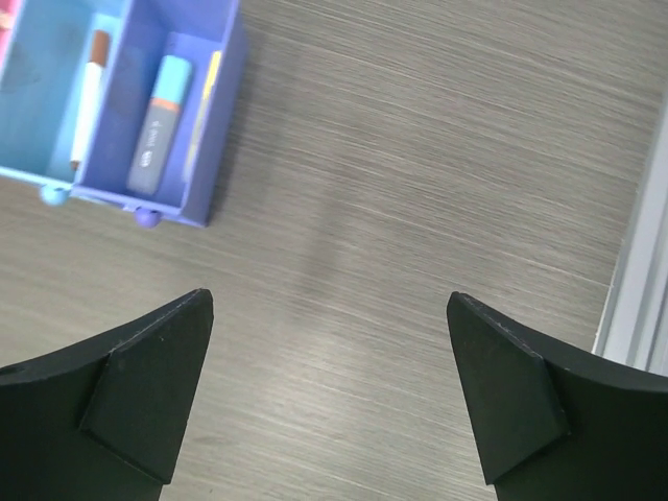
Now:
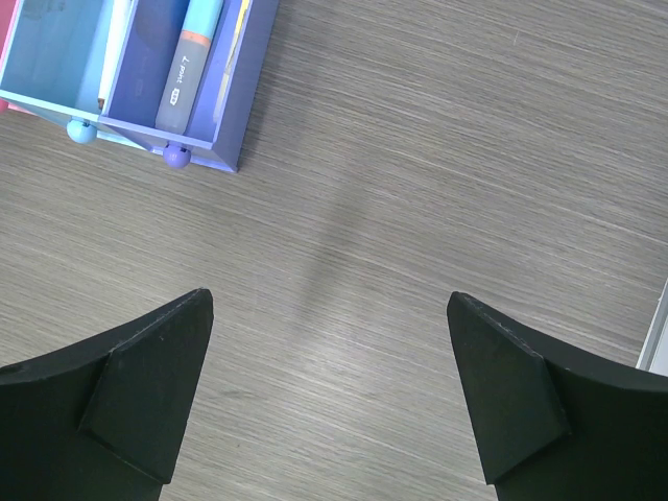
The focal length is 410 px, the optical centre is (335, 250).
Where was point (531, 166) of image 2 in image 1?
[478, 216]
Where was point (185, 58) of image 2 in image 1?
[157, 123]
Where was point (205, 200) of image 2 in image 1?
[175, 254]
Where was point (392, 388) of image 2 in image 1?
[358, 428]
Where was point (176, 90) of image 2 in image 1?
[149, 152]
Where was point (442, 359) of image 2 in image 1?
[403, 398]
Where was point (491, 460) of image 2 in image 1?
on the gripper
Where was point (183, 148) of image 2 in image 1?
[153, 210]
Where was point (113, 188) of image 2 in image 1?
[85, 244]
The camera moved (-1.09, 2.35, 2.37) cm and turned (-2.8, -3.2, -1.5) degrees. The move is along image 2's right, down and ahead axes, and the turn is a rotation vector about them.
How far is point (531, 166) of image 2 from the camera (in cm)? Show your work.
Match in image 1: (478, 216)
Lens distortion: small
Without the rotation = (478, 216) rotated by (2.8, 3.2, 1.5) degrees = (506, 199)
Disparity in y = 199 − 166 = 33 px
Pixels from centre = 199 − 250 = -51 px
Depth = (focal length × move down − pixels from centre × move ahead) / disparity = (410 × 2.35 − (-51) × 2.37) / 33 = (963.5 − (-120.87)) / 33 = 1084.37 / 33 = 32.9 cm
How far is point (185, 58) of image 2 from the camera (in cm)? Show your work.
Match in image 1: (157, 123)
Lens distortion: small
Without the rotation = (157, 123) rotated by (2.8, 3.2, 1.5) degrees = (185, 99)
Disparity in y = 99 − 58 = 41 px
Pixels from centre = 99 − 250 = -151 px
Depth = (focal length × move down − pixels from centre × move ahead) / disparity = (410 × 2.35 − (-151) × 2.37) / 41 = (963.5 − (-357.87)) / 41 = 1321.37 / 41 = 32.2 cm
